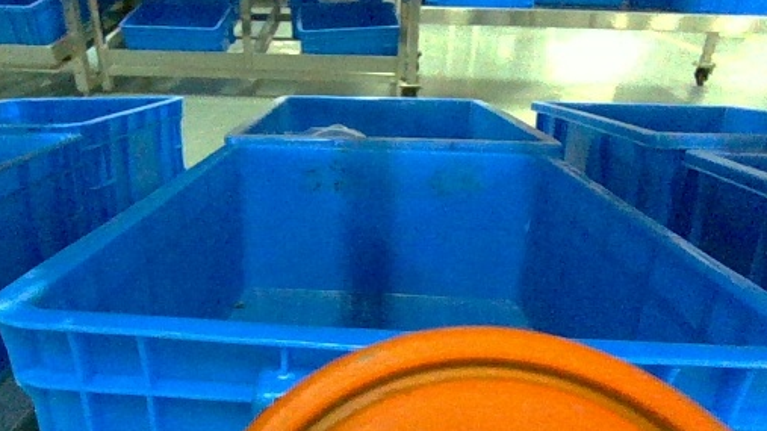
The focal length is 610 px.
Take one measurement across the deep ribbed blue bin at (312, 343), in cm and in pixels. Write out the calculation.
Physical size: about 32.0 cm
Opposite edges: (35, 406), (704, 256)
Size in the image = sqrt((704 - 35)^2 + (406 - 256)^2) = 686 px
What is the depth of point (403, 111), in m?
1.042
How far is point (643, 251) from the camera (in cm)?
36.1
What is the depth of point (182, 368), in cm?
22.8
